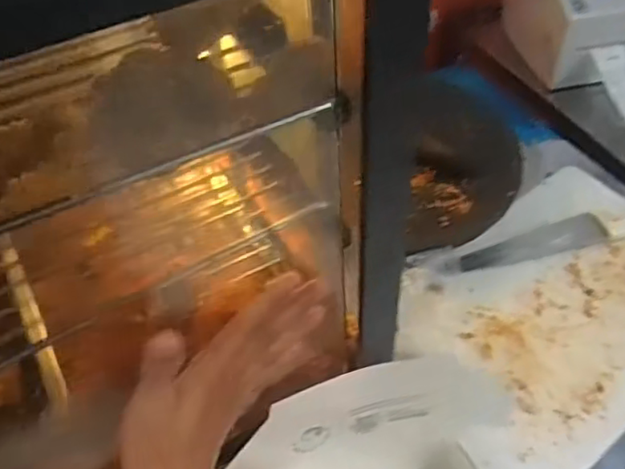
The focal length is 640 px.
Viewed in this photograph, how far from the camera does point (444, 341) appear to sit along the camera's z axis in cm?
73.1

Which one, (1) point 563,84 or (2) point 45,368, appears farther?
(1) point 563,84

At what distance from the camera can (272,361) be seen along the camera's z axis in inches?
18.23

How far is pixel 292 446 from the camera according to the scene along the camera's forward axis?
0.595 metres

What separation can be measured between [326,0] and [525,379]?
20.39 inches

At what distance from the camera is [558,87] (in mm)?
1075

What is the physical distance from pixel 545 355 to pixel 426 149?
1.064ft

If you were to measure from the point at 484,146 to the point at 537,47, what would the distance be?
0.318 meters

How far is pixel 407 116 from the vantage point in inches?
38.65

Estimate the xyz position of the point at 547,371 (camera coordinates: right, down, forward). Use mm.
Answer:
(267, 156, 709)

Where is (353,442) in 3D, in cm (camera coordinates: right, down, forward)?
(3.9, 19.6, 60.0)

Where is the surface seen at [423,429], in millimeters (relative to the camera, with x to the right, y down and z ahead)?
(108, 190, 616)

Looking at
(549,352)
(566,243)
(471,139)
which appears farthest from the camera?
(471,139)

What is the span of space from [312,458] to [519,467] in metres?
0.223

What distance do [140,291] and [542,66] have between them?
81.8 centimetres

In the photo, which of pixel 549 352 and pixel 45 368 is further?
pixel 549 352

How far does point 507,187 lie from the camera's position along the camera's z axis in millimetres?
846

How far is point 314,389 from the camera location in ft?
1.976

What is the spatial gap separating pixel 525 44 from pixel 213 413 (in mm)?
939

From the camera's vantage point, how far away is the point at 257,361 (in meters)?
0.446

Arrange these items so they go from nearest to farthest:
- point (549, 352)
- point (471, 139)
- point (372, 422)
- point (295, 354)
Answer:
point (295, 354)
point (372, 422)
point (549, 352)
point (471, 139)

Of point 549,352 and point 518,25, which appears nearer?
point 549,352

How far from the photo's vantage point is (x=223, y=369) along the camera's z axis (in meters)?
0.417
